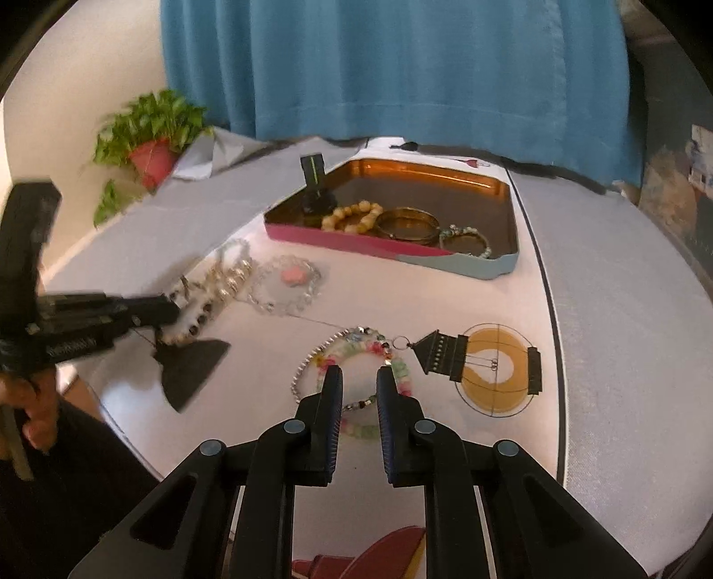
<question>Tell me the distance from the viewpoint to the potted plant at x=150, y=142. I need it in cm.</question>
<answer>46.4</answer>
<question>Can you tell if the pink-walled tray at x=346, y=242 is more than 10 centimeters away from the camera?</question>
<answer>yes</answer>
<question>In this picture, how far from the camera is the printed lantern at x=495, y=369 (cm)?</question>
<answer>13.7</answer>
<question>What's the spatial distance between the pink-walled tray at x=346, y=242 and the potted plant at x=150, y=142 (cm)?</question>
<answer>67.6</answer>
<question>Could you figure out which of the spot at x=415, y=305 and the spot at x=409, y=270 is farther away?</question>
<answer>spot at x=409, y=270</answer>
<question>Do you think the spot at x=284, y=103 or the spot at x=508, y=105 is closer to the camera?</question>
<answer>spot at x=508, y=105</answer>
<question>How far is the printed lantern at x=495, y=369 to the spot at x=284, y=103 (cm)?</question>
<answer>74.7</answer>
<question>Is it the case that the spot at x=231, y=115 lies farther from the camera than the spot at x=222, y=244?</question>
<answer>yes</answer>
